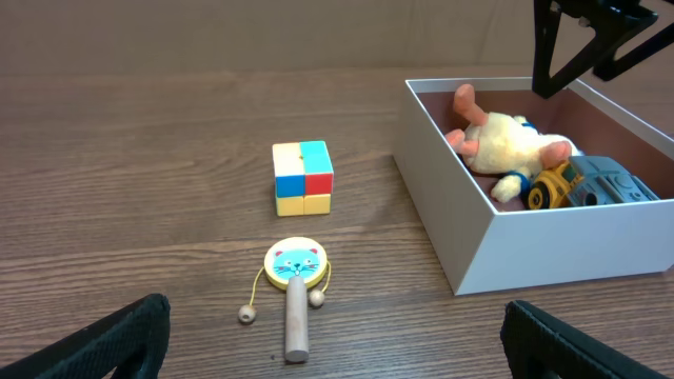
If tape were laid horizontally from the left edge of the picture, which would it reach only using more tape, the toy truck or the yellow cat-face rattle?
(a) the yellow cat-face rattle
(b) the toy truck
(b)
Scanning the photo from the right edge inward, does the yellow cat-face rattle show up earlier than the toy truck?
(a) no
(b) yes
(a)
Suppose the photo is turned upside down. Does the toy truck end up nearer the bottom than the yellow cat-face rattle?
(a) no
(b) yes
(b)
